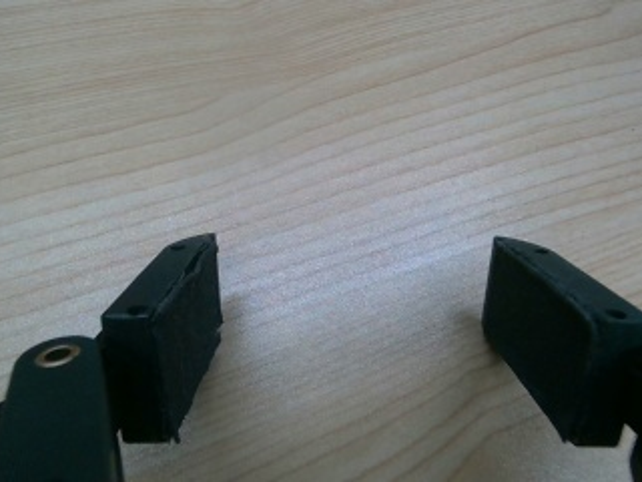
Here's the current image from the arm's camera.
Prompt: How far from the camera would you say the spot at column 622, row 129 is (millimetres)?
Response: I'd estimate 142 mm.

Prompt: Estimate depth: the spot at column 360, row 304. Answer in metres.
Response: Depth: 0.110 m.

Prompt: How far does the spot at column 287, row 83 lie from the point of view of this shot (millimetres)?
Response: About 149 mm.

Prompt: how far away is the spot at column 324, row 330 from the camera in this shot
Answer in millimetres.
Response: Looks like 107 mm.

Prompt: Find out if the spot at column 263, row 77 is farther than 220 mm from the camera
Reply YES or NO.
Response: NO

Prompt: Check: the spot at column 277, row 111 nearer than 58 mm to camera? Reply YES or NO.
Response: NO

